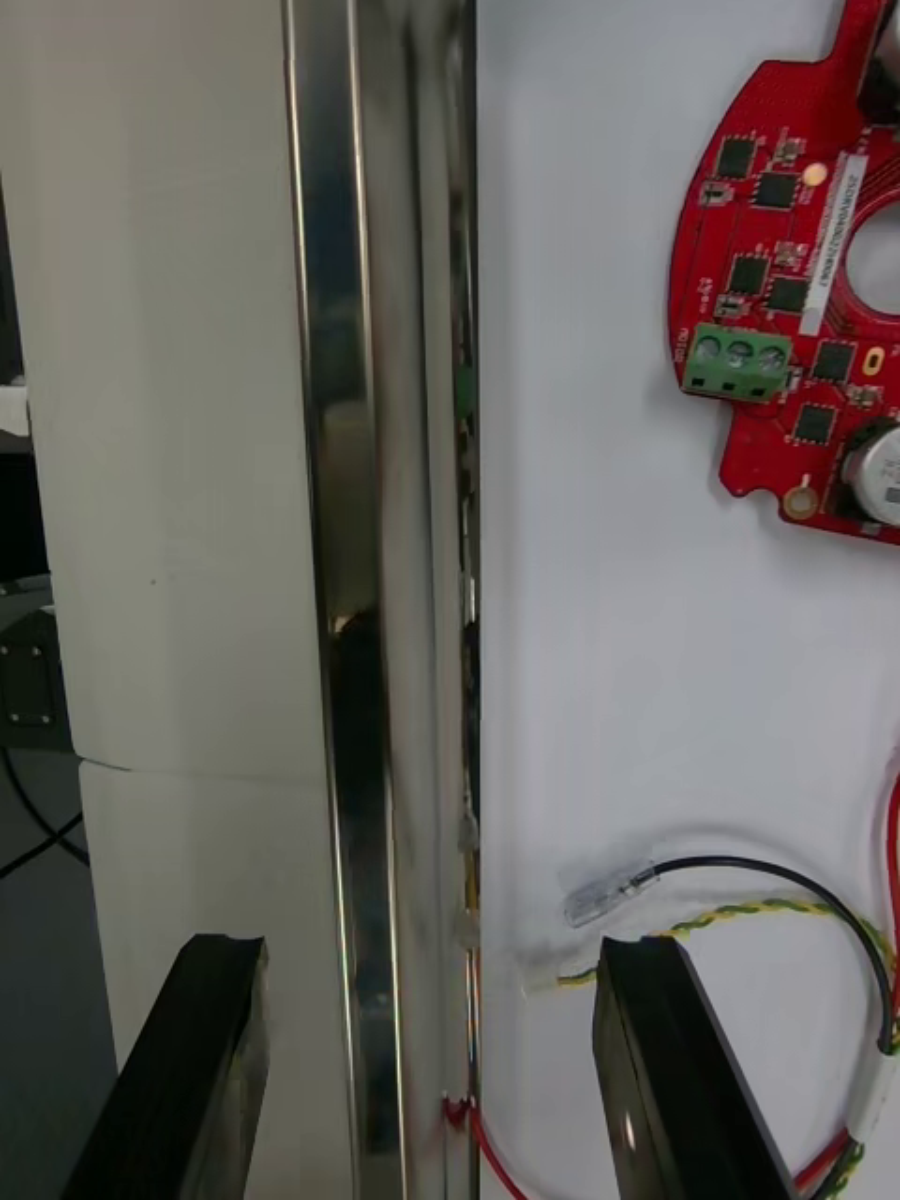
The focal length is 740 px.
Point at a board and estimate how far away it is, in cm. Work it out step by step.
Location: (797, 319)
Edge pixels: (783, 62), (783, 518)
Size in the image = 518 - 62 = 456 px
Actual size ≈ 7.4 cm
Depth = focal length * actual size / size in the image = 740 * 7.4 / 456 = 12.0 cm
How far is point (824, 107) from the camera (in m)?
0.12
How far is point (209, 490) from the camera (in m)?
0.15
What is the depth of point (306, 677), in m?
0.16
